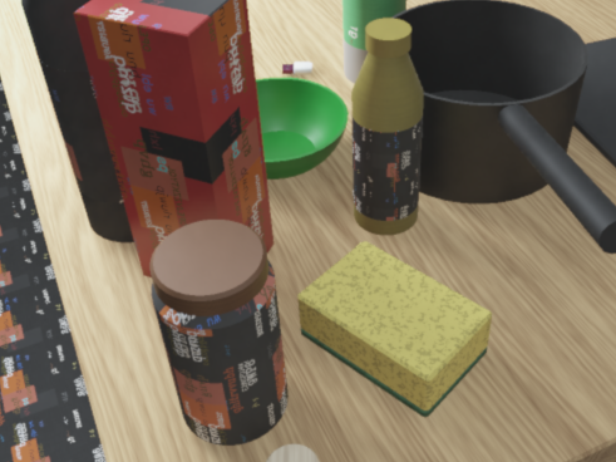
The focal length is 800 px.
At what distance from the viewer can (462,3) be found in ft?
2.260

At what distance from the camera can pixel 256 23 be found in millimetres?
871

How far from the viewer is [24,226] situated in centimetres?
187.3

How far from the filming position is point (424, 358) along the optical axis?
47.1cm

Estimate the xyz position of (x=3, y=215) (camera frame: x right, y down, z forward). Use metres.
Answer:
(-0.708, -0.037, 1.907)

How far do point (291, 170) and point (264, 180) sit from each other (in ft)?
0.234

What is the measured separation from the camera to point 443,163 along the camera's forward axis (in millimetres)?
611

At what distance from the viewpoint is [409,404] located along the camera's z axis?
489 millimetres

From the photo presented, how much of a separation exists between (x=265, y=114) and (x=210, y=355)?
33.7cm

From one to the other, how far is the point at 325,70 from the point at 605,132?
0.905 feet

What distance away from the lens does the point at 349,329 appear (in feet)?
1.617

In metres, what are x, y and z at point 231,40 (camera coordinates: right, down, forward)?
(-0.045, -0.111, 0.469)

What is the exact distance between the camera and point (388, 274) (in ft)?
1.720

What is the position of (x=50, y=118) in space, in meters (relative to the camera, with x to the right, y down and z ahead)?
(-0.237, -0.104, 0.750)

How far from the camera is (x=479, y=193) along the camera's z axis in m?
0.622
